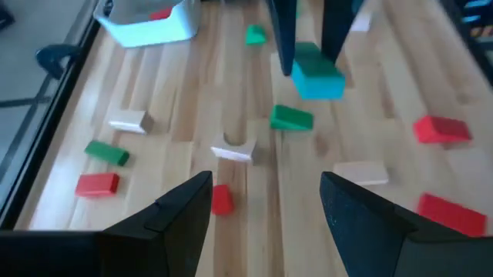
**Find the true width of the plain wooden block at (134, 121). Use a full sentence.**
The real-world width of the plain wooden block at (134, 121) is close to 3.5 cm.

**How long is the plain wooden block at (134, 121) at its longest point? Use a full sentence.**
The length of the plain wooden block at (134, 121) is about 6.9 cm.

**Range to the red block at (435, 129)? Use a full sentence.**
Judging by eye, the red block at (435, 129) is 32.0 cm from the camera.

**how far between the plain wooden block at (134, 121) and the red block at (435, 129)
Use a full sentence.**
The red block at (435, 129) lies at a distance from the plain wooden block at (134, 121) of about 43.6 cm.

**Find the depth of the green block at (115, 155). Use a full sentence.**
The green block at (115, 155) is at a depth of 39.8 cm.

